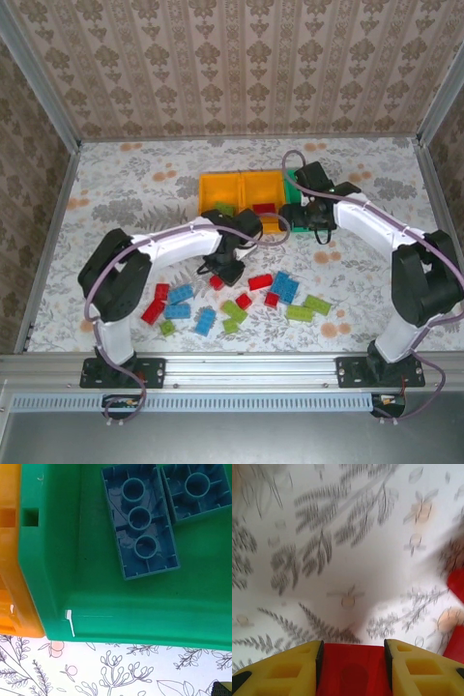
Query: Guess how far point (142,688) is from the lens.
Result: about 17.5 centimeters
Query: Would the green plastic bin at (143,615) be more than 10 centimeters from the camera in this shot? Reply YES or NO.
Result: YES
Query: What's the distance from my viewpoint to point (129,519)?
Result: about 16.1 centimeters
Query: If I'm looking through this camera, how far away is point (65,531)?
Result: about 13.1 centimeters
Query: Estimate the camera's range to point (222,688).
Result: about 8.7 centimeters
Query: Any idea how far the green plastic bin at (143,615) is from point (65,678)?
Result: about 8.3 centimeters
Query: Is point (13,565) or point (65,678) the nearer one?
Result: point (13,565)
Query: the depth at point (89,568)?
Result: about 17.2 centimeters
